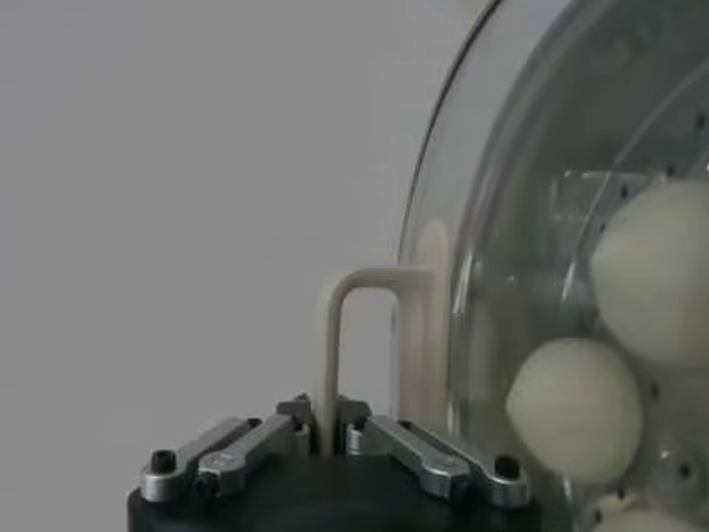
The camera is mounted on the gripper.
how far away is pixel (379, 367) from the camera in this shot 53.9 cm
how far away is pixel (436, 42) from the camera in this shot 53.5 cm
how far away is pixel (110, 207) from the camera in this shot 49.3 cm
how far away is pixel (7, 488) from the camera in this shot 48.0 cm
how far away is pixel (64, 383) from the camera in this shot 49.1 cm
how far away is pixel (318, 45) from the camera in this shot 51.6 cm
